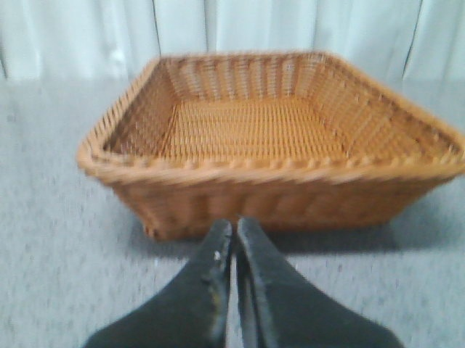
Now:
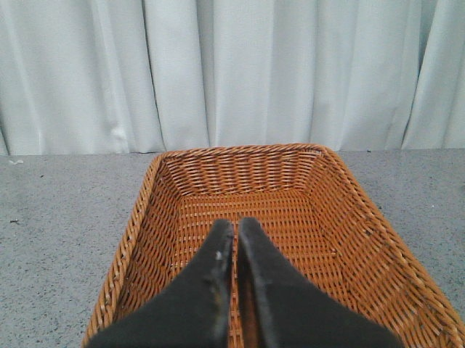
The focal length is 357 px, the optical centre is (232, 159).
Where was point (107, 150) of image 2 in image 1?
[106, 75]
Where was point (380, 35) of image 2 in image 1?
out of view
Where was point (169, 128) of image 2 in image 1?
[169, 51]
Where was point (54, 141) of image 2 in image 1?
[53, 64]
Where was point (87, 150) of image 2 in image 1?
[86, 75]
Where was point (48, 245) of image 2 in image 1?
[46, 134]
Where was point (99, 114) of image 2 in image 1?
[97, 34]
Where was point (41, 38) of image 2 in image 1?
out of view
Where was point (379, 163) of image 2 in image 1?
hidden
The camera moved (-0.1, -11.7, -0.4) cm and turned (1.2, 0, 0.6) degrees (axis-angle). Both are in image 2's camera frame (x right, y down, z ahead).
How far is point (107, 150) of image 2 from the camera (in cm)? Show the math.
Match in image 1: (106, 75)
Lens distortion: small
Corrected for the turn = (106, 75) rotated by (-1.2, 0, -0.6) degrees = (106, 84)
Shift in y = 84 - 150 = -66 px
Pixels from centre = 84 - 159 = -75 px
Depth = (focal length * move down - pixels from centre * move ahead) / shift = (357 * (-11.7) - (-75) * (-0.4)) / (-66) = (-4176.9 - 30) / (-66) = -4206.9 / (-66) = 63.7 cm
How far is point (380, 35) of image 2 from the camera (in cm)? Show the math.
Match in image 1: out of view, so can't triangulate
Depth by eye ≈ 54.2 cm
